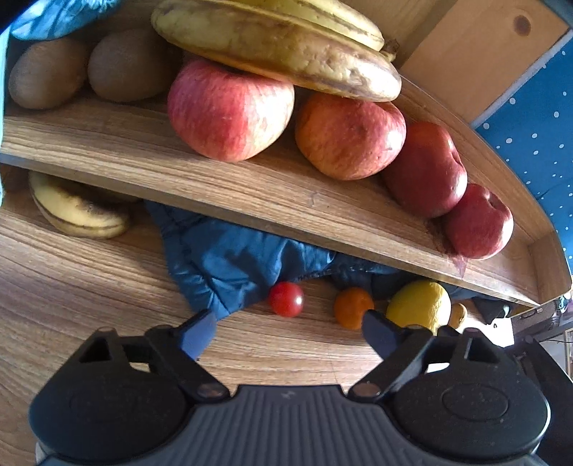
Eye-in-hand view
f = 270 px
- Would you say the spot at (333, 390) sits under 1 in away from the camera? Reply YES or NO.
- NO
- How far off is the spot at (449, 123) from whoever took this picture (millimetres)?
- roughly 169 mm
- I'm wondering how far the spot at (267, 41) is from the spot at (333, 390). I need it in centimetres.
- roughly 11.3 cm
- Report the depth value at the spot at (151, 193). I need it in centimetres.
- roughly 11.8 cm
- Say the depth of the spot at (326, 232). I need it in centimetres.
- roughly 14.5 cm
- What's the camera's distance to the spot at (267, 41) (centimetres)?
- roughly 7.4 cm
